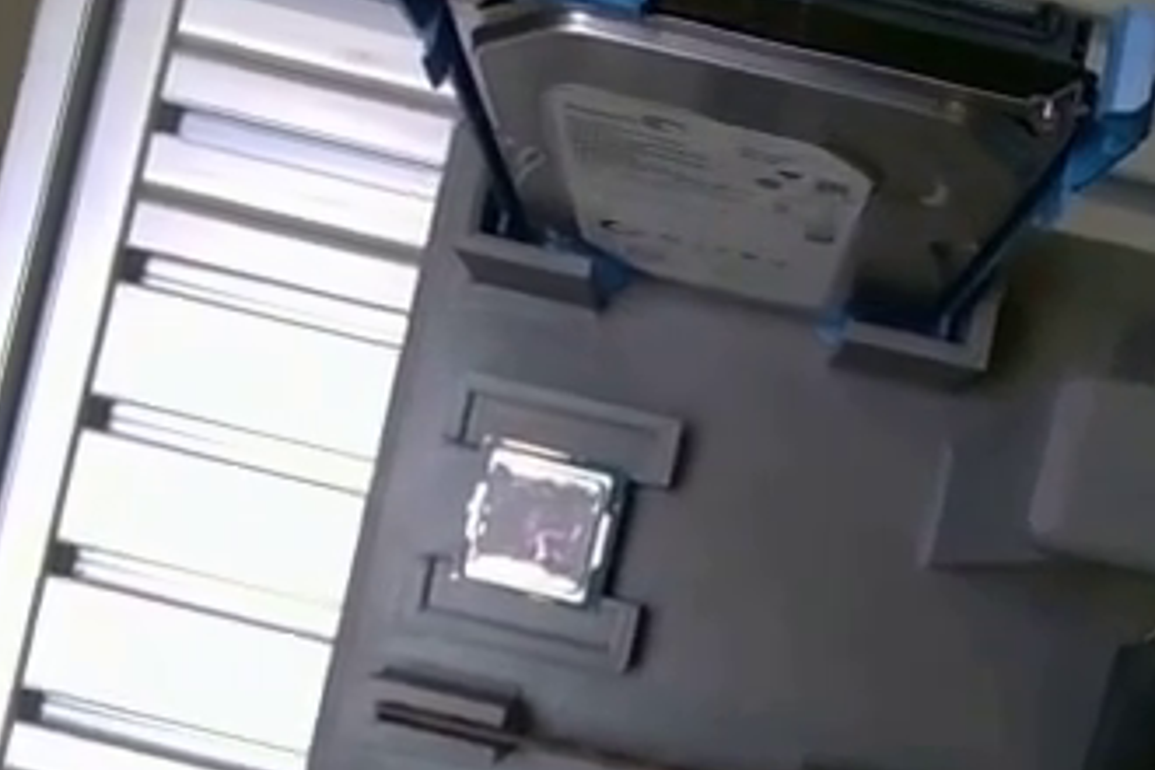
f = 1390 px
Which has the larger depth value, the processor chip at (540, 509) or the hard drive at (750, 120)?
the processor chip
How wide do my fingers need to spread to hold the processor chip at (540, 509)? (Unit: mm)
35 mm
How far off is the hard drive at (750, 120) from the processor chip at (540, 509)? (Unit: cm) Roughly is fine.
13 cm
